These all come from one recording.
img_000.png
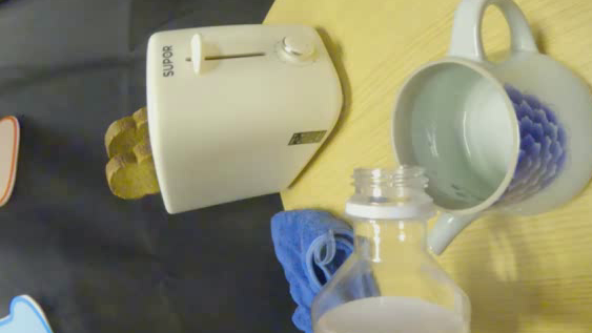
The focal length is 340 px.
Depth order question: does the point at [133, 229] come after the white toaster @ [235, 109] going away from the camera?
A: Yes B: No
A
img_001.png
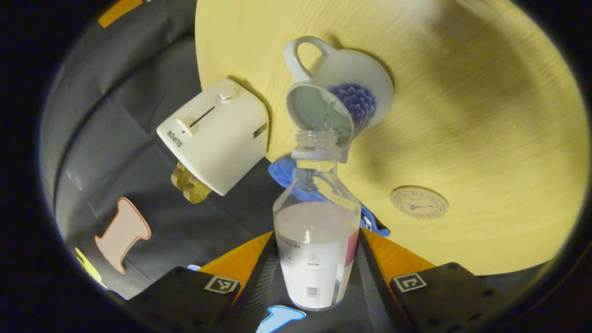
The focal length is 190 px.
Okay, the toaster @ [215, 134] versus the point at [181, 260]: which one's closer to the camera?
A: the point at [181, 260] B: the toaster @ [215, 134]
B
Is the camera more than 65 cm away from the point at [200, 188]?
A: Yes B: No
B
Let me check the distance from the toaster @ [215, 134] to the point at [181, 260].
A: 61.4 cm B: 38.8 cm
B
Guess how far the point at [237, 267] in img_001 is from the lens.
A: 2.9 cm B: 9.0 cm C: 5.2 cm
B
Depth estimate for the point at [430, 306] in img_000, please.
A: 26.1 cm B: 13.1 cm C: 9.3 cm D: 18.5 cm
C
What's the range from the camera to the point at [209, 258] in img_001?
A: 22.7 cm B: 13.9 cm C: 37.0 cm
C
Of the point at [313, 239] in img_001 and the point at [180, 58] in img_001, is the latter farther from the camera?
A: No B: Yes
B
